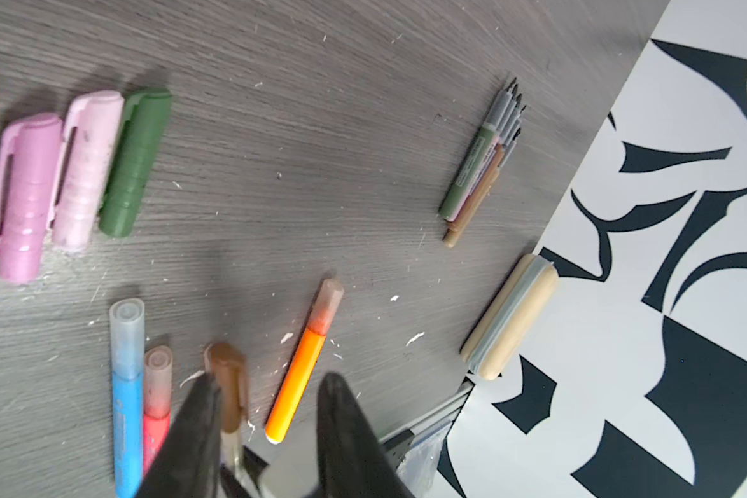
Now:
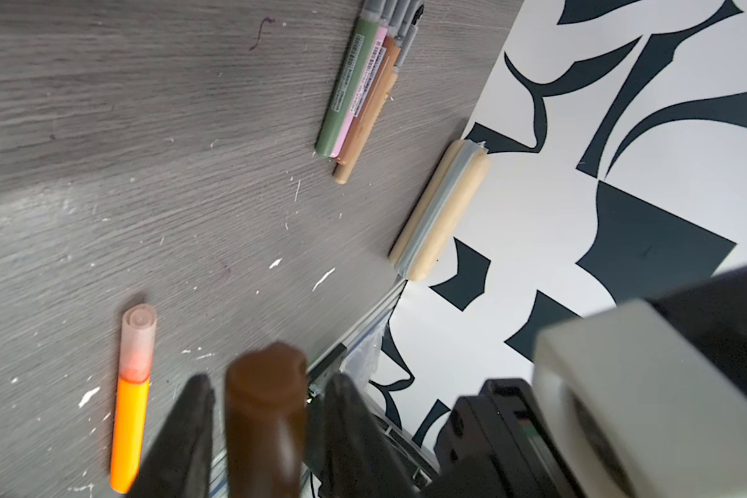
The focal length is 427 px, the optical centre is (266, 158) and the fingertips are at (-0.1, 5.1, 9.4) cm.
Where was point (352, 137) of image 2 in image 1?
[464, 210]
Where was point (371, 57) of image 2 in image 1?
[486, 154]
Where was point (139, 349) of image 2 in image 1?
[329, 306]
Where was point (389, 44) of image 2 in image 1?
[497, 149]
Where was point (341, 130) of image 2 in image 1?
[460, 200]
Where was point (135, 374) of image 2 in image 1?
[321, 327]
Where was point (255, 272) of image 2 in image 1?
[382, 297]
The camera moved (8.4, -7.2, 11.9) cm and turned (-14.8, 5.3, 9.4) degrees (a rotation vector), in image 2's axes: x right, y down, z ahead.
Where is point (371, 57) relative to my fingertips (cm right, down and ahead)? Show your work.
In image 1: (486, 154)
Lens distortion: small
Corrected for the turn = (486, 154) rotated by (14.8, -5.3, -9.4) degrees = (434, 10)
Disparity in x = 434 − 371 = 63 px
Pixels from centre = 434 − 266 = 168 px
Depth = (focal length × move right − pixels from centre × move ahead) ÷ disparity = (427 × 8.4 − 168 × 11.9) ÷ 63 = (3586.8 − 1999.2) ÷ 63 = 1587.6 ÷ 63 = 25.2 cm
Right of the camera ≈ 6.2 cm
Down from the camera ≈ -5.5 cm
From the fingertips = (right, down, depth) − fingertips = (6.2, -5.5, 25.2) − (-0.1, 5.1, 9.4) = (6.3, -10.6, 15.8) cm
Would the fingertips close on that exact spot? no
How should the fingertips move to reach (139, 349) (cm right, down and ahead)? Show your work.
In image 1: (329, 306)
Lens distortion: small
Corrected for the turn = (329, 306) rotated by (14.8, -5.3, -9.4) degrees = (300, 182)
Disparity in y = 182 − 349 = -167 px
Pixels from centre = 182 − 158 = 24 px
Depth = (focal length × move down − pixels from centre × move ahead) ÷ disparity = (427 × (-7.2) − 24 × 11.9) ÷ (-167) = (-3074.4 − 285.6) ÷ (-167) = -3360 ÷ (-167) = 20.1 cm
Right of the camera ≈ -6.0 cm
Down from the camera ≈ 8.4 cm
From the fingertips = (right, down, depth) − fingertips = (-6.0, 8.4, 20.1) − (-0.1, 5.1, 9.4) = (-5.9, 3.3, 10.7) cm
Would the fingertips close on that exact spot? no
